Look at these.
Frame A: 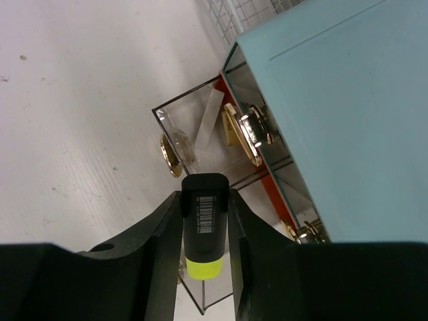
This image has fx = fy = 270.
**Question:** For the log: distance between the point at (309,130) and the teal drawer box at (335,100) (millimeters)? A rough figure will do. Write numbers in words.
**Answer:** Eighteen millimetres.

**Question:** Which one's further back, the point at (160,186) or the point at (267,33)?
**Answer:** The point at (160,186).

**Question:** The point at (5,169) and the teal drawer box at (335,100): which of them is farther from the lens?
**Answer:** The point at (5,169).

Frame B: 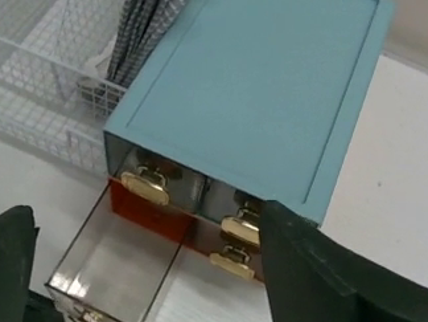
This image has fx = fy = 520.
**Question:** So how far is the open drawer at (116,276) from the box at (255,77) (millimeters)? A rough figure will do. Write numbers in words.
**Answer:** Two hundred eleven millimetres.

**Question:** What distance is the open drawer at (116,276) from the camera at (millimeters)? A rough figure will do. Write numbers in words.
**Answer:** Four hundred sixty-one millimetres.

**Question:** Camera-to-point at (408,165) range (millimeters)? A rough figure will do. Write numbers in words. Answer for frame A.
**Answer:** One hundred twenty-five millimetres.

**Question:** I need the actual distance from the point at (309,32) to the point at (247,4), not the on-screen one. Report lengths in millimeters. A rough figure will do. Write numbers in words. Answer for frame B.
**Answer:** Fifty-seven millimetres.

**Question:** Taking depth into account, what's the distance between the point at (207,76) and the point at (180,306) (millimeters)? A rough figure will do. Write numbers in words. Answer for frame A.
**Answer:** Two hundred forty-three millimetres.

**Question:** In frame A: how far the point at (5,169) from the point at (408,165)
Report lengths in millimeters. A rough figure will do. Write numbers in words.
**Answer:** Three hundred twenty millimetres.

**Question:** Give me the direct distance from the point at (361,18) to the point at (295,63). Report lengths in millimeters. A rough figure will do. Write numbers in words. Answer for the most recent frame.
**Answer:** Eighty-one millimetres.

